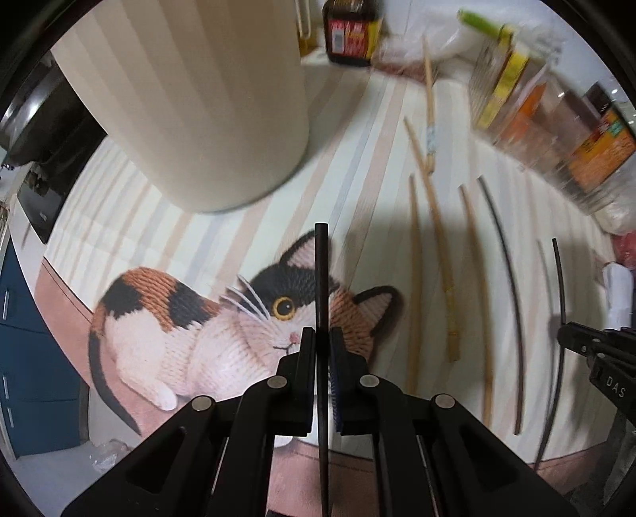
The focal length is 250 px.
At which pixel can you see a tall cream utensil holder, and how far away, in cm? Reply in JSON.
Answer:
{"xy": [207, 99], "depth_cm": 9.0}

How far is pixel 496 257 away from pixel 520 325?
0.211ft

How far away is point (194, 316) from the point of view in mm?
166

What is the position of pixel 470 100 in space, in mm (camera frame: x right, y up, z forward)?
(212, 238, 230)

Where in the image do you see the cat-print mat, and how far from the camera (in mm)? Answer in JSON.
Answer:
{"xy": [179, 318], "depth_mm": 166}

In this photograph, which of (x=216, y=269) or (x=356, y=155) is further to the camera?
(x=356, y=155)

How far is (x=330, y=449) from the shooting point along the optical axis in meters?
0.138

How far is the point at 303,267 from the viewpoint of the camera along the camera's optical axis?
17.4 cm

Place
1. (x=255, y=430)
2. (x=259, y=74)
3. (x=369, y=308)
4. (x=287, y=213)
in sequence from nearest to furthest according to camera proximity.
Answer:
(x=255, y=430) < (x=259, y=74) < (x=369, y=308) < (x=287, y=213)

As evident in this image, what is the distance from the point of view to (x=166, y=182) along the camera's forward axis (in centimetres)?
14.3

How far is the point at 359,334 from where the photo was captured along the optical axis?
160 millimetres

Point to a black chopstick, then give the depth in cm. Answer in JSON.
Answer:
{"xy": [321, 278], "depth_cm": 12.8}

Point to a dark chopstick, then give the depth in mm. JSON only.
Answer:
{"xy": [506, 253], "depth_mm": 172}

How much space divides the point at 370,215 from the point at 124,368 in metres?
0.255

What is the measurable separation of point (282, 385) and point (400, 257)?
13.3 cm

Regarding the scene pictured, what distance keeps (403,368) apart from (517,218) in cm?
18.8

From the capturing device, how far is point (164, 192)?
0.528 feet

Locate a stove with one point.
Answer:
[35,119]

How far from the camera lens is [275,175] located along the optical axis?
0.580 feet

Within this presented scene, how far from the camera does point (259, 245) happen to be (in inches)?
7.08

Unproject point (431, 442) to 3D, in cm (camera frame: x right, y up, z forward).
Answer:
(3.3, -5.0, 5.2)

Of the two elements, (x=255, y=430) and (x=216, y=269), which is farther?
(x=216, y=269)
